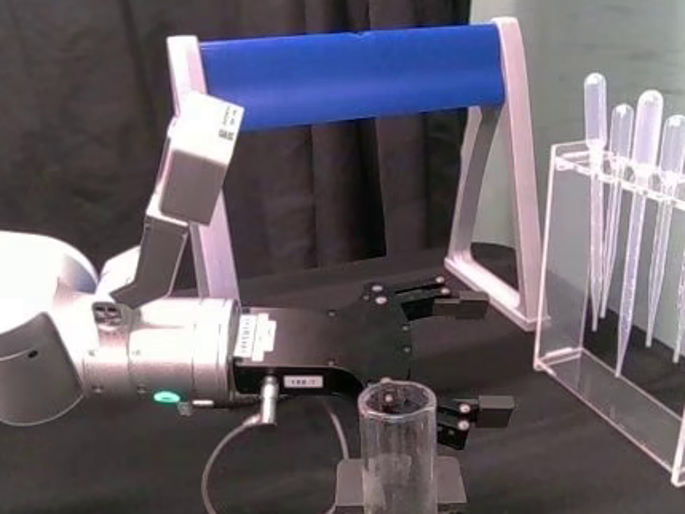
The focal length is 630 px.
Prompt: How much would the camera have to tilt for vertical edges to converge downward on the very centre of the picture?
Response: 67 degrees

